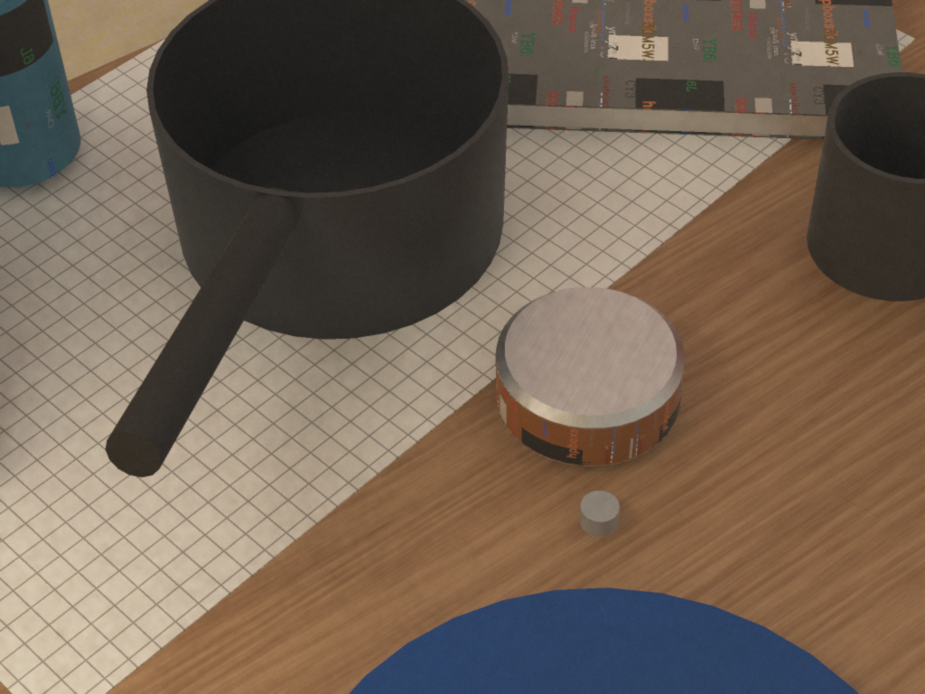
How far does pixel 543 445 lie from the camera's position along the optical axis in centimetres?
77.1

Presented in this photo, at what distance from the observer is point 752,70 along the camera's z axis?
93.5 centimetres

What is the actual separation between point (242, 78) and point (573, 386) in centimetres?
26.2

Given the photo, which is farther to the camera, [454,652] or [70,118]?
[70,118]

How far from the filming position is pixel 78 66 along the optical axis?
7.850 ft

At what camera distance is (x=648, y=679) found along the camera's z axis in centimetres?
69.4

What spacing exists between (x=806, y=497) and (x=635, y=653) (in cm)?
12.0

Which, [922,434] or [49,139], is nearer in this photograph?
[922,434]

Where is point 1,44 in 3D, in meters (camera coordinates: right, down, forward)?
(-0.222, -0.145, 0.836)

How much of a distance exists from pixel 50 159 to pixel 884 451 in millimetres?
443

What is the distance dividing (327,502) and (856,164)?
0.286 m

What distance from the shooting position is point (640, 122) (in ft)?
3.034

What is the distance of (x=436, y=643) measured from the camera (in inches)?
27.42

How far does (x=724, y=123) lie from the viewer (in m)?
0.921

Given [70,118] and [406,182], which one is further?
[70,118]

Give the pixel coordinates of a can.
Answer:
(589,376)

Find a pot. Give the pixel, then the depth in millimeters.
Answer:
(318, 134), 926 millimeters

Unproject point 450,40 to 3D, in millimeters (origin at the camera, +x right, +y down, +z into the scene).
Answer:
(-6, -154, 875)

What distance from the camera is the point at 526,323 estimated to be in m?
0.790
